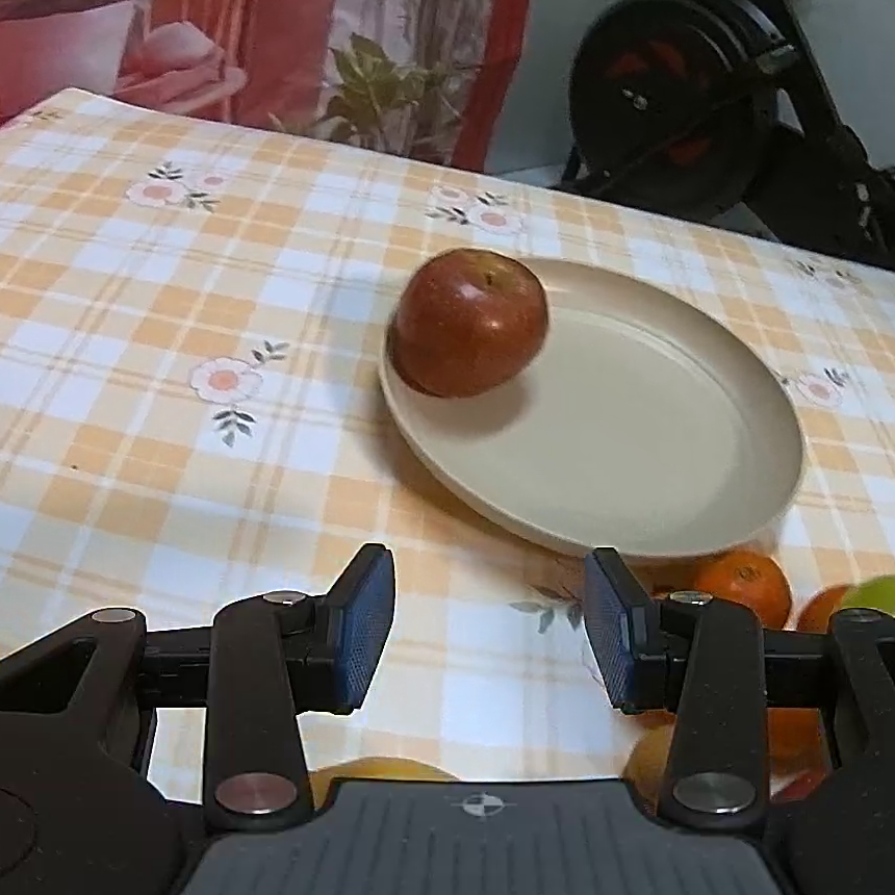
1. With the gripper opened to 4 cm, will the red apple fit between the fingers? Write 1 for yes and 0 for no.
0
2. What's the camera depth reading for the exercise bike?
About 135.1 cm
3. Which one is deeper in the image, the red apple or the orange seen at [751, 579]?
The red apple
